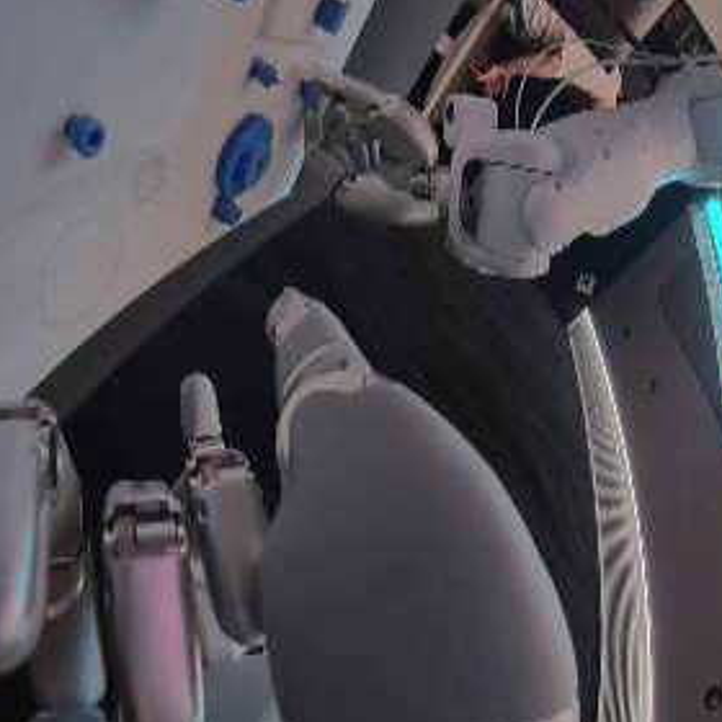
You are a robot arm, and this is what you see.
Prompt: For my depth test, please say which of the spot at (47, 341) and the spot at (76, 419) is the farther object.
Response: the spot at (76, 419)

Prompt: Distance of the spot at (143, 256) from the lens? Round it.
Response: 0.22 meters

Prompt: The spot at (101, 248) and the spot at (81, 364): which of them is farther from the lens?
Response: the spot at (81, 364)

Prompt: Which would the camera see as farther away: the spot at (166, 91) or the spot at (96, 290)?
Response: the spot at (96, 290)

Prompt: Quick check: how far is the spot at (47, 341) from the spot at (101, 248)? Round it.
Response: 0.06 meters

